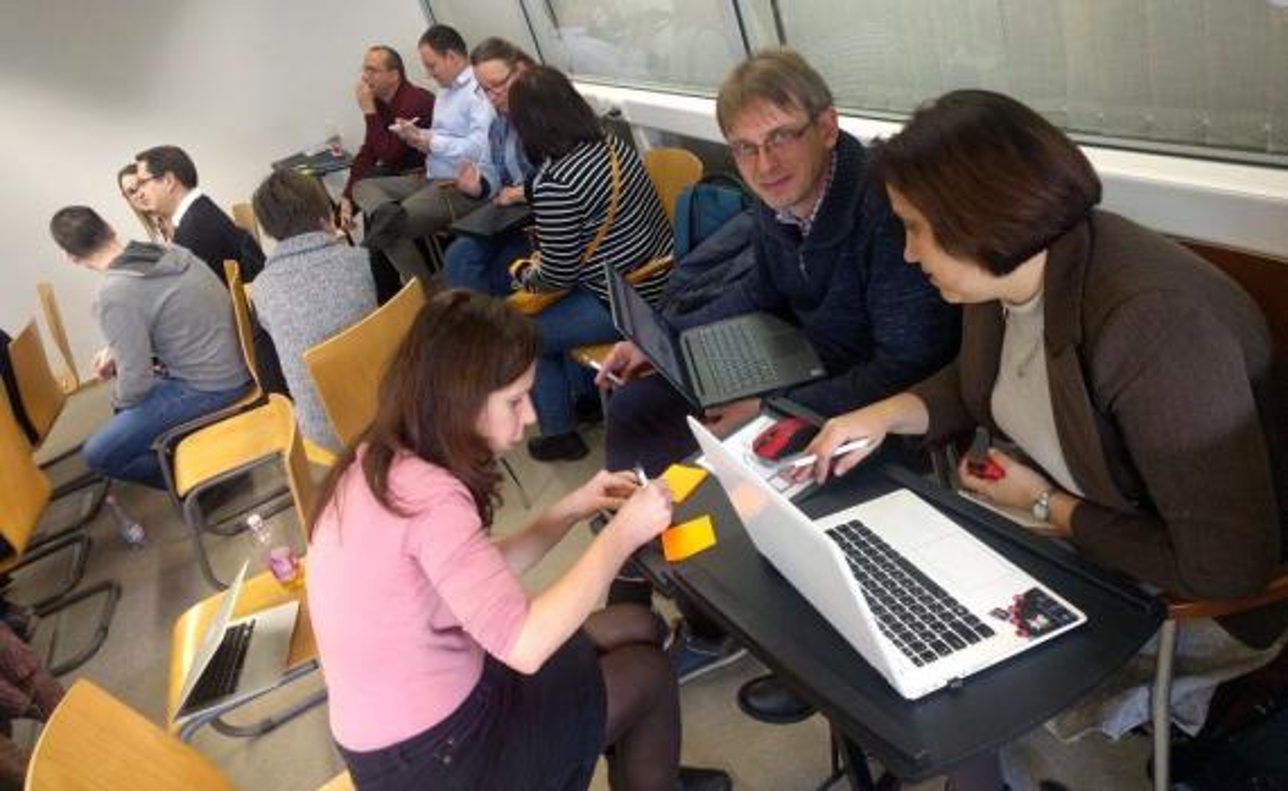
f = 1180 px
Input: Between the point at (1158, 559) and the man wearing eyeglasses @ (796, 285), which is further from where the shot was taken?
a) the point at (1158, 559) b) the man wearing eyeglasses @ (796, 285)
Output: b
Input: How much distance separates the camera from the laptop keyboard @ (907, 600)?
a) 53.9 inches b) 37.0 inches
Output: a
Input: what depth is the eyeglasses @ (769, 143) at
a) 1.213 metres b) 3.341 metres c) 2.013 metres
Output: c
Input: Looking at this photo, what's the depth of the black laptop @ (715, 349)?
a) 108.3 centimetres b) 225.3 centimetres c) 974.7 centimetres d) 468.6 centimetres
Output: b
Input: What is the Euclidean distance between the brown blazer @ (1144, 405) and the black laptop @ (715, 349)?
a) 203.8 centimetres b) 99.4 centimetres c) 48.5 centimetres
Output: b
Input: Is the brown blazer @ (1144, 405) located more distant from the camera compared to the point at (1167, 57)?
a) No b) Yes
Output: a
